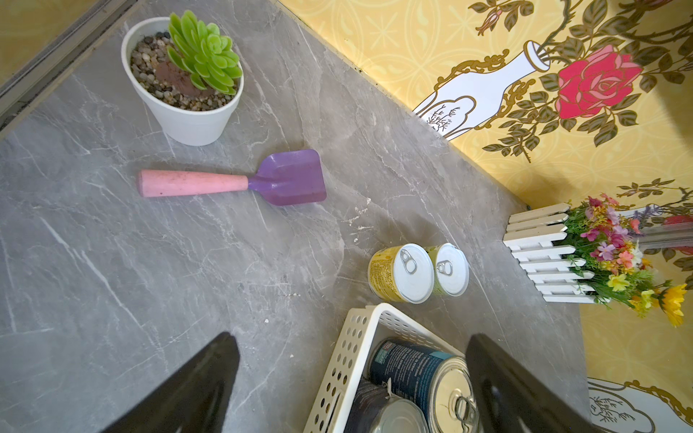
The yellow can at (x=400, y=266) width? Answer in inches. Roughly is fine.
4 in
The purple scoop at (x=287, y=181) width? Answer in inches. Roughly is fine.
3 in
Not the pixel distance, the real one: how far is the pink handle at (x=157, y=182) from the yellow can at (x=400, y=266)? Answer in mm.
289 mm
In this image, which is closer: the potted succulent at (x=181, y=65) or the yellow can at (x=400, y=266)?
The potted succulent
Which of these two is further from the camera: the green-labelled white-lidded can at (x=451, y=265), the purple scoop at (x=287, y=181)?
The green-labelled white-lidded can
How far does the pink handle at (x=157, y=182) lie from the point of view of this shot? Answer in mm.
235 mm
